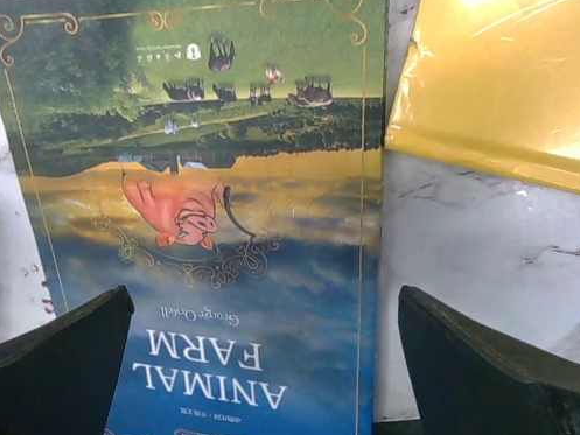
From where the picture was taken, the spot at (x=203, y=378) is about 19.6 cm away.
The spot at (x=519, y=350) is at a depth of 9.1 cm.
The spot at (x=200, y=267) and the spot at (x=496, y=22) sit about 12.8 cm from each other.
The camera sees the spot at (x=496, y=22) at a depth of 12.5 cm.
